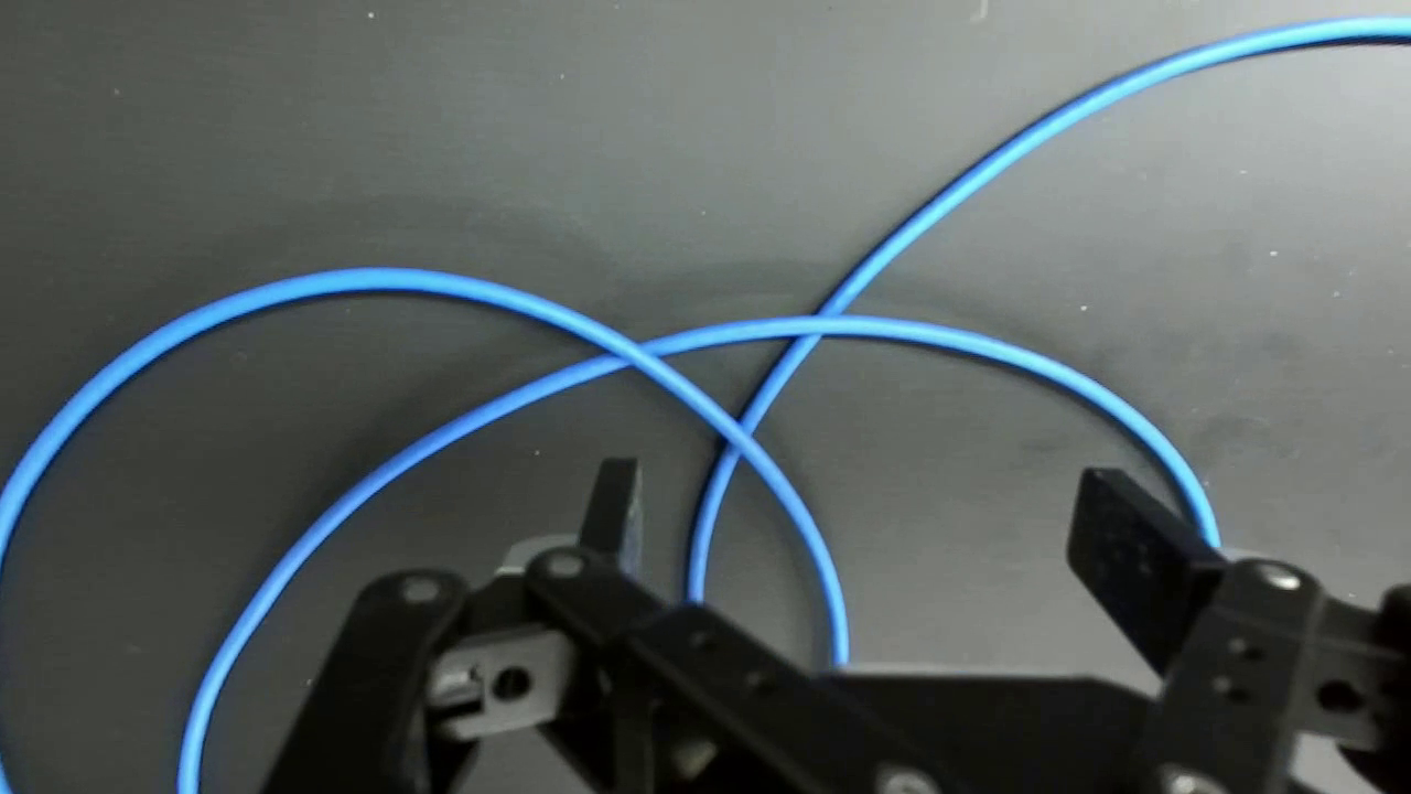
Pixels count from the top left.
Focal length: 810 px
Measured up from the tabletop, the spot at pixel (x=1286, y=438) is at 0 inches.
